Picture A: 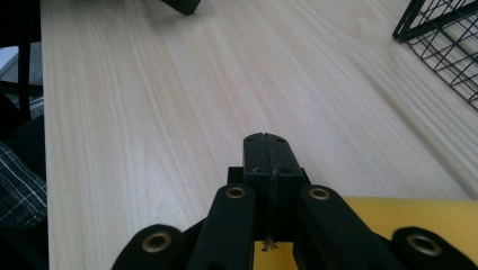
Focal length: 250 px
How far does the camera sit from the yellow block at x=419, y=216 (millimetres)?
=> 96 millimetres
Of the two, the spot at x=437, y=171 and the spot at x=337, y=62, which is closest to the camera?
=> the spot at x=437, y=171
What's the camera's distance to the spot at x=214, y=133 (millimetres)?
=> 161 millimetres
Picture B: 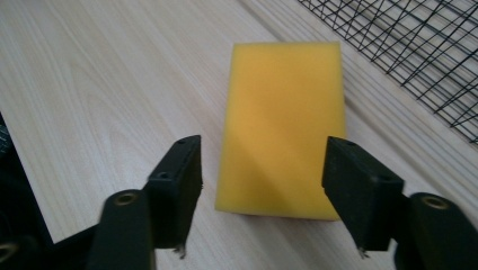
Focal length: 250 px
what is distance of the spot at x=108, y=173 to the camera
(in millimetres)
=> 177 millimetres
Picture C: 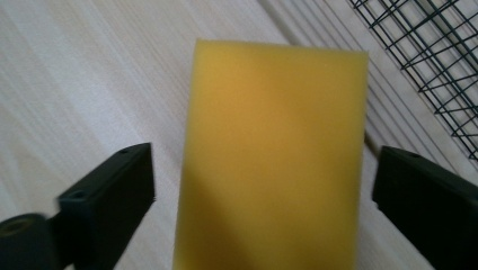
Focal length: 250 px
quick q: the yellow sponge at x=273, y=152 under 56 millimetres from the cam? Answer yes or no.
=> no
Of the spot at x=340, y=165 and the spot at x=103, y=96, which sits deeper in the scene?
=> the spot at x=103, y=96
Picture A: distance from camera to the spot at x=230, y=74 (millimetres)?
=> 181 millimetres
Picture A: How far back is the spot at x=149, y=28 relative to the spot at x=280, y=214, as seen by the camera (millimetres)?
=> 143 millimetres
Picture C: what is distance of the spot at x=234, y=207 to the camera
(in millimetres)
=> 94 millimetres
